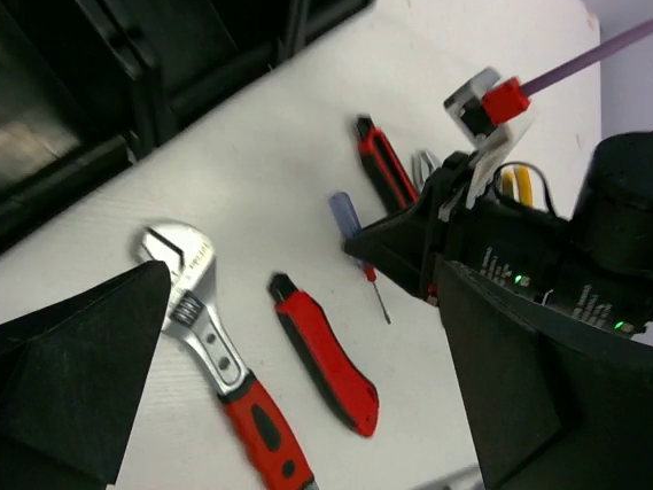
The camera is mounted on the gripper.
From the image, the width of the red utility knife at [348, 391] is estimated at 32 mm.
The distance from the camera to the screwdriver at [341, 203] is 377 mm.
